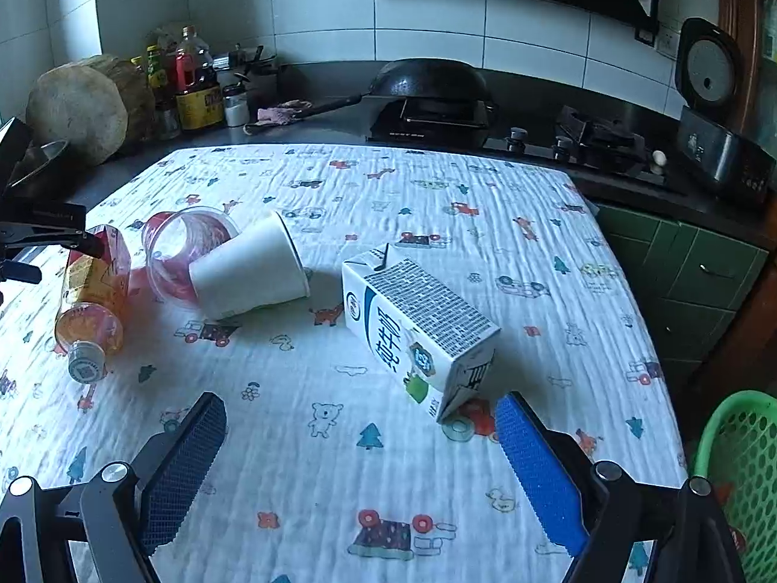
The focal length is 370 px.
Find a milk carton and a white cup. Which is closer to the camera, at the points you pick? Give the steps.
Milk carton: pixel (427, 336), depth ≈ 19.9 cm
White cup: pixel (253, 270), depth ≈ 27.6 cm
Compare the depths: 19.9 < 27.6
Answer: milk carton
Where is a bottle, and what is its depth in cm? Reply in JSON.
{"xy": [89, 330], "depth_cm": 23.6}
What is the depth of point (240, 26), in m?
0.951
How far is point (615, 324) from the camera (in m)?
0.283
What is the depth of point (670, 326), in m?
0.730
